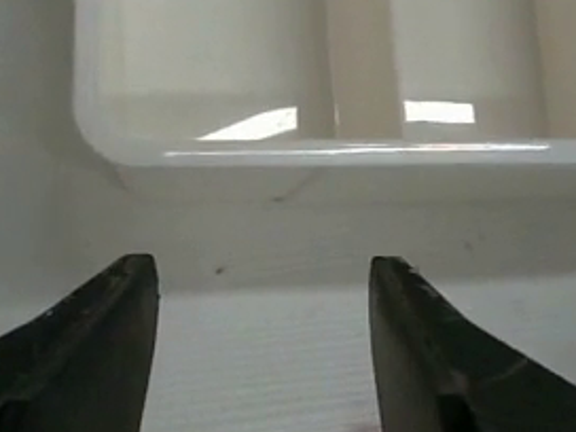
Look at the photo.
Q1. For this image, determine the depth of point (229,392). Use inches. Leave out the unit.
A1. 11.1

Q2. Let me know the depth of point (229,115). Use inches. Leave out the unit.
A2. 11.6

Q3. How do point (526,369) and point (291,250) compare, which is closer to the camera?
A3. point (526,369)

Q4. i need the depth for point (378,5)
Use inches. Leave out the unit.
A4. 9.8

